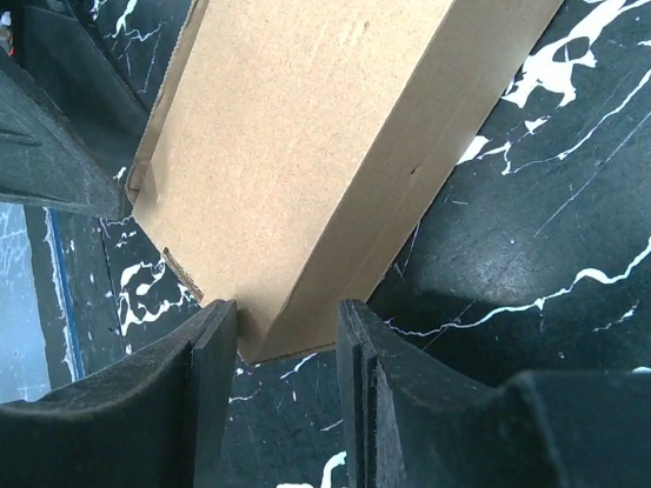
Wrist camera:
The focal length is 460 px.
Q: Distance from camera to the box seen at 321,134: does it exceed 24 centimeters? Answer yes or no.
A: no
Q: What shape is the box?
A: It is a flat rectangular box.
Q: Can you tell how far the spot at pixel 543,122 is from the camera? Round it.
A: Depth: 14 centimeters.
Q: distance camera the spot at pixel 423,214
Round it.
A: 16 centimeters, roughly.
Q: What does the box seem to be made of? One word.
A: Cardboard
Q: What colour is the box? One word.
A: Brown
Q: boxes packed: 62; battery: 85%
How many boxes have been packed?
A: 62 boxes
